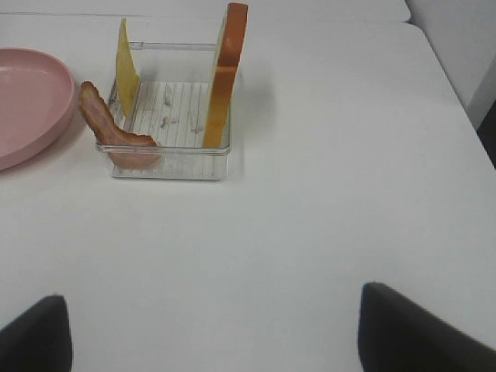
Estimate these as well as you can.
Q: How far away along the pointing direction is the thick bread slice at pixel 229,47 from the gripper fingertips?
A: 34.4 cm
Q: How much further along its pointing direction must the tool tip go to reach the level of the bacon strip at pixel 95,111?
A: 33.8 cm
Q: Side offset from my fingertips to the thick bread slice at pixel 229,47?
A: 2.7 cm to the right
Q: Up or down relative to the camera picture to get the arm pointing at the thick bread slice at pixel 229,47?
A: up
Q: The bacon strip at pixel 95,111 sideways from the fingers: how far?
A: 10.0 cm to the left
